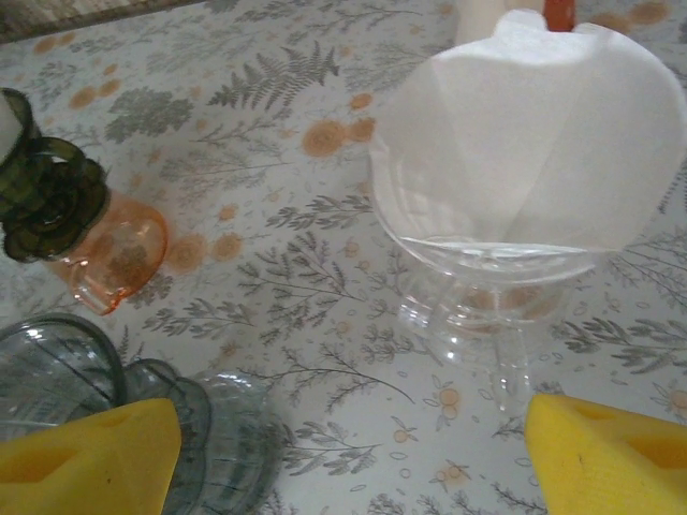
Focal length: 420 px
- how far away is the point at 125,473 from the camera in this shot
I need it in centimeters.
- About 7.3 cm.
- Camera-to-point at 205,150 range? I need it in centimeters.
- About 45.2 cm.
- If I'm looking through this camera, how far away is the point at 608,449? I need it in centimeters.
- About 6.7 cm.
- quick check: the point at 242,355 or the point at 618,226 closer to cam?
- The point at 618,226.
- distance from camera to the point at 254,96? I need it in centimeters.
- About 46.9 cm.
